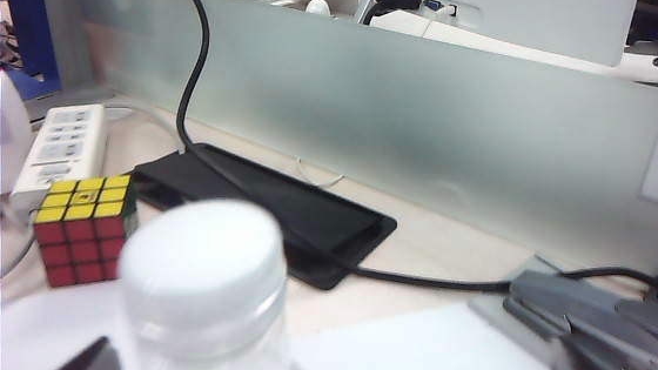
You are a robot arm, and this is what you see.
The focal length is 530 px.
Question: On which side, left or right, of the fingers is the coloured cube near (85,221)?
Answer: left

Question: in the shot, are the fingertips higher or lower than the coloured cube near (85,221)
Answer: lower

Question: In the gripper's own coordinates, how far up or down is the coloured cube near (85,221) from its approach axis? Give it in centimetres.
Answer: down by 16.8 centimetres

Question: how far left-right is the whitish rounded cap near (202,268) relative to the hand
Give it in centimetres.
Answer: left by 3.8 centimetres

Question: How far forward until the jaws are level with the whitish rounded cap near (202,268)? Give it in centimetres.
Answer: 3.6 centimetres

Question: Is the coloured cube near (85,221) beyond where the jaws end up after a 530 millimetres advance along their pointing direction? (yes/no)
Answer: no

